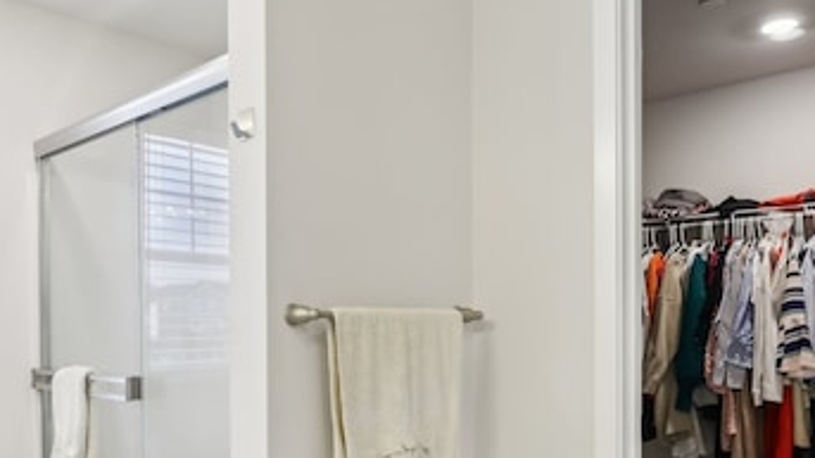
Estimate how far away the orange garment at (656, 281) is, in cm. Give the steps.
Edge pixels: (662, 251), (648, 319)
True size ~ 33.4 cm
Size in the image = sqrt((662 - 648)**2 + (319 - 251)**2) = 69 px
Focal length ~ 730 px
Depth = focal length * true size / size in the image = 730 * 33.4 / 69 = 353.4 cm
